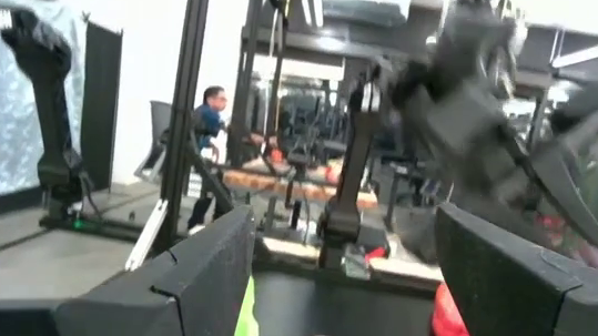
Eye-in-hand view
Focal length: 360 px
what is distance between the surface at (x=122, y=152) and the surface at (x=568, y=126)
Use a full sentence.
The segment joining the surface at (x=122, y=152) and the surface at (x=568, y=126) has a length of 4.29 meters.

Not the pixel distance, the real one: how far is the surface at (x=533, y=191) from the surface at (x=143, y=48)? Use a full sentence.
The straight-line distance between the surface at (x=533, y=191) and the surface at (x=143, y=48) is 4.42 meters.

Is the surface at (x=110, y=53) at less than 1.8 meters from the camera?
Nope

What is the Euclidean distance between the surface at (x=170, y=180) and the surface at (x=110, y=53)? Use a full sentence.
A string stretched from the surface at (x=170, y=180) to the surface at (x=110, y=53) would measure 3.54 meters.

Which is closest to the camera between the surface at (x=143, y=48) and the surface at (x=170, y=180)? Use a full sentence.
In the depth comparison of the surface at (x=143, y=48) and the surface at (x=170, y=180), the closer one is the surface at (x=170, y=180).

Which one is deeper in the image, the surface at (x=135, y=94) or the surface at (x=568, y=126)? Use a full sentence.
Between the surface at (x=135, y=94) and the surface at (x=568, y=126), the one that lies farther from the camera is the surface at (x=135, y=94).

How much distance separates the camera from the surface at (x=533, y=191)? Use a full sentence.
The surface at (x=533, y=191) appears at a camera distance of 0.24 meters.

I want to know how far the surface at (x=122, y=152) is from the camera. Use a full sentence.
The distance from the camera to the surface at (x=122, y=152) is 3.98 meters.

